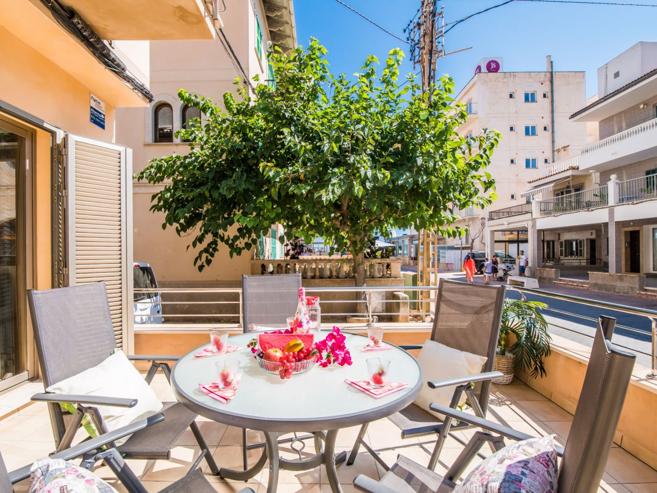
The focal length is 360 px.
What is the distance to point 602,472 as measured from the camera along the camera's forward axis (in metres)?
0.72

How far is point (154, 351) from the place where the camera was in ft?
13.2

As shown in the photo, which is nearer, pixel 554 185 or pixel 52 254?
pixel 52 254

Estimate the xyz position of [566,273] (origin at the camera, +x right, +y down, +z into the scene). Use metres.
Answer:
(12.18, 1.36, 18.74)

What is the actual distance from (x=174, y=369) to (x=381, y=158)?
12.0 feet

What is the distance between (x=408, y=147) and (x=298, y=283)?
8.40ft

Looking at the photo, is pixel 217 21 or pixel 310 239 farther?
pixel 310 239

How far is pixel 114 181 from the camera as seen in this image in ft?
12.4

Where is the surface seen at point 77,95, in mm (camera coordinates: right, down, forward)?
(-2841, -1712, 3981)

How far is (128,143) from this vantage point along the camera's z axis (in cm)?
825

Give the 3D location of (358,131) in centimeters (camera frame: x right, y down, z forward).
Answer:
(36, -140, 436)

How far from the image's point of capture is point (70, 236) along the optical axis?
10.9 ft

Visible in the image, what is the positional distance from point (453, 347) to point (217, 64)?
8.44 m

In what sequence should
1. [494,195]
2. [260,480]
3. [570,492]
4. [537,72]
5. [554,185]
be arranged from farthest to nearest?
[537,72], [554,185], [494,195], [260,480], [570,492]

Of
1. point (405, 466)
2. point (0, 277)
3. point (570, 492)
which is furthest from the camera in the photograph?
point (0, 277)

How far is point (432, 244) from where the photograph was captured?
7115 millimetres

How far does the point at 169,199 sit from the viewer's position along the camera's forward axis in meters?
5.00

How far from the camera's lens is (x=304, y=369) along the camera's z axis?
1719mm

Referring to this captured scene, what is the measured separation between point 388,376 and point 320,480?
3.20ft

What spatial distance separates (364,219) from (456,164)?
143 cm

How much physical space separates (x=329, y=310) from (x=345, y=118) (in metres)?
4.34

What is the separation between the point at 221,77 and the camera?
833 centimetres

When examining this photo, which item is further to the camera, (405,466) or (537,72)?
(537,72)
